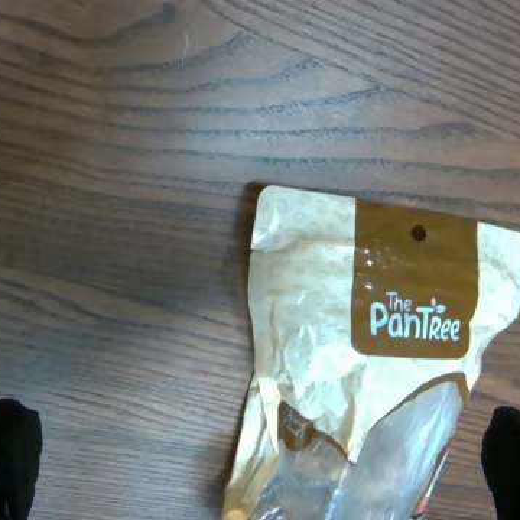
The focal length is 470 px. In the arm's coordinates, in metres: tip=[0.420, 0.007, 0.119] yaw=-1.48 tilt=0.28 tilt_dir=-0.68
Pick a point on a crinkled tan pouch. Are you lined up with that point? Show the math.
Crinkled tan pouch: at (389, 283)
Where the gripper would land: (200, 266)
Error right in the image ≈ 0.078 m
Error up in the image ≈ -0.003 m
Image right, in the arm's axes = (cos(yaw), sin(yaw)) = (cos(-1.48), sin(-1.48)) = (0.091, -0.996)
Image up, in the arm's axes = (-sin(yaw), cos(yaw)) = (0.996, 0.091)
Move = error right × image right + error up × image up = 0.078 × (0.091, -0.996) + (-0.003) × (0.996, 0.091) = (0.004, -0.078) m
Goal = tip + move = (0.420, 0.007) + (0.004, -0.078) = (0.424, -0.071) m
Distance to move = √(0.004² + (-0.078)²) = 0.078 m
Lined up (within 0.02 m)? 0.078 ≥ 0.02, so no
